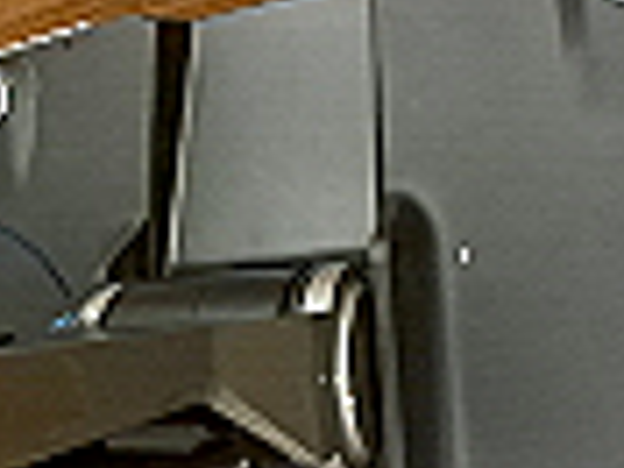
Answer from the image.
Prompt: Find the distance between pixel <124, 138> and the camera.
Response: Approximately 53.4 cm.

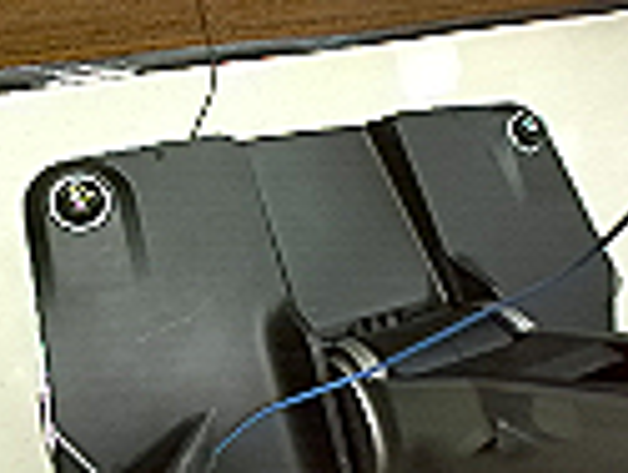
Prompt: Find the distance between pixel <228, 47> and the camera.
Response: Approximately 82.1 cm.

